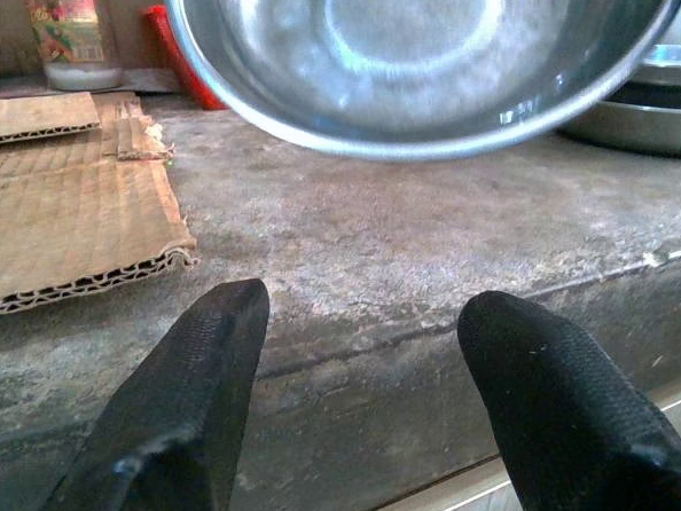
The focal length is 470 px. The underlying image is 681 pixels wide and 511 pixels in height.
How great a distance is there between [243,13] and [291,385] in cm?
13.4

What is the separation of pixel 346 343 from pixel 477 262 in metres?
0.06

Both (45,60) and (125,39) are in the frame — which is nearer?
(45,60)

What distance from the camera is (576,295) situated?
0.510 ft

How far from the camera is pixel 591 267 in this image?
0.16 meters

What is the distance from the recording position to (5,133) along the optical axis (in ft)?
0.94

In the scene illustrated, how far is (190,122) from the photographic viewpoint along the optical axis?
14.54 inches

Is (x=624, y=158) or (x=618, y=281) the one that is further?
(x=624, y=158)

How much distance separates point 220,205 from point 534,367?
0.17 metres

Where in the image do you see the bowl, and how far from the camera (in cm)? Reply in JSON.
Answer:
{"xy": [424, 65], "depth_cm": 17.2}

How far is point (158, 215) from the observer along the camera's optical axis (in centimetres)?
17.9

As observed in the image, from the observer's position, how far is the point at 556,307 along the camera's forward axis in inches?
6.06

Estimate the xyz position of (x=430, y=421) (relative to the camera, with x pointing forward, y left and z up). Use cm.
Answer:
(15.2, -2.9, -5.4)

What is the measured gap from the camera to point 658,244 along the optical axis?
17.7cm

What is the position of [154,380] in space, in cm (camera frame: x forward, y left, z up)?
(6.3, 2.6, -1.7)

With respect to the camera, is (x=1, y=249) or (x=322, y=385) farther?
(x=1, y=249)

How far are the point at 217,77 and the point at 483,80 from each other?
0.09 metres

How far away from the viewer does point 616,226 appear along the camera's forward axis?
191 millimetres
